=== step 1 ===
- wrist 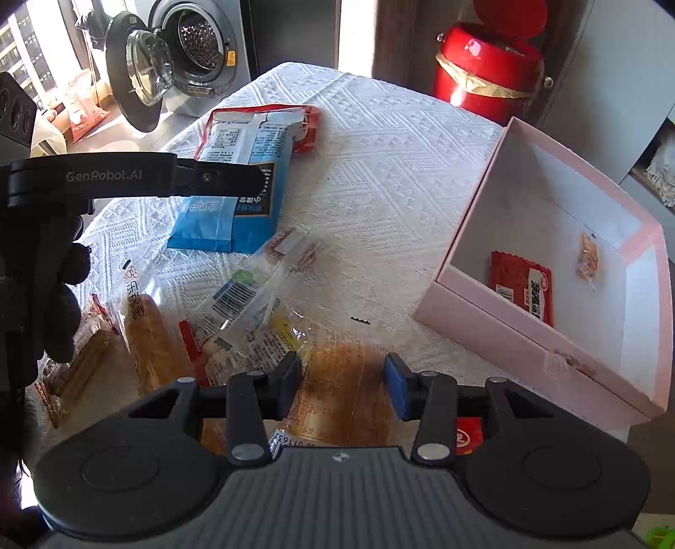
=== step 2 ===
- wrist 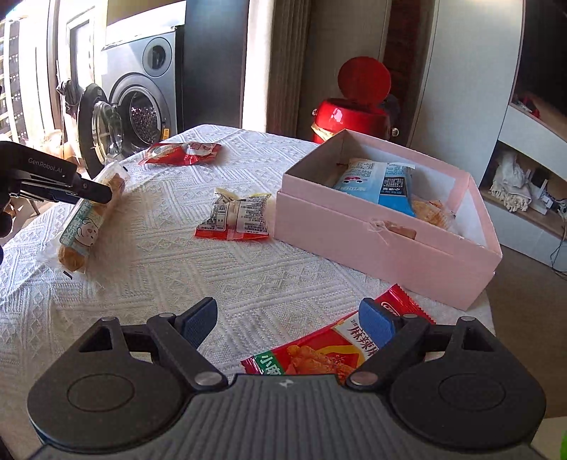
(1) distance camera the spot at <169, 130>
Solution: ~1038 mm.
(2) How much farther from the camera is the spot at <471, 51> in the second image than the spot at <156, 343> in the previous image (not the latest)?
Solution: 563 mm.
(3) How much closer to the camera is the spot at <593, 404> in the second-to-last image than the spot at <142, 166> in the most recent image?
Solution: 208 mm.
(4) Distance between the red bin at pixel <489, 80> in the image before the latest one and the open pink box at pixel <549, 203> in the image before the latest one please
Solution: ~443 mm.
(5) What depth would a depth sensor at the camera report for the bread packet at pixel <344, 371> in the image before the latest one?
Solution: ~130 mm.
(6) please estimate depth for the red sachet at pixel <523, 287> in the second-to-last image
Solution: ~216 mm.
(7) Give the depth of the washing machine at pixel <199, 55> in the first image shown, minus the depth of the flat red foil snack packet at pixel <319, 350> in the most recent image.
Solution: 766 mm.
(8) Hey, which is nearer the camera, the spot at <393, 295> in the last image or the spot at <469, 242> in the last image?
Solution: The spot at <469, 242> in the last image.
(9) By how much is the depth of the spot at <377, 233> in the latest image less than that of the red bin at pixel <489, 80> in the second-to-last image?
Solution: 314 mm.
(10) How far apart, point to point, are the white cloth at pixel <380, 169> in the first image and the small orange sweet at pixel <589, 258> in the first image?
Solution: ~214 mm.
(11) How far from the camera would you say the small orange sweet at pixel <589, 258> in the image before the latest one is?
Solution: ~220 mm.
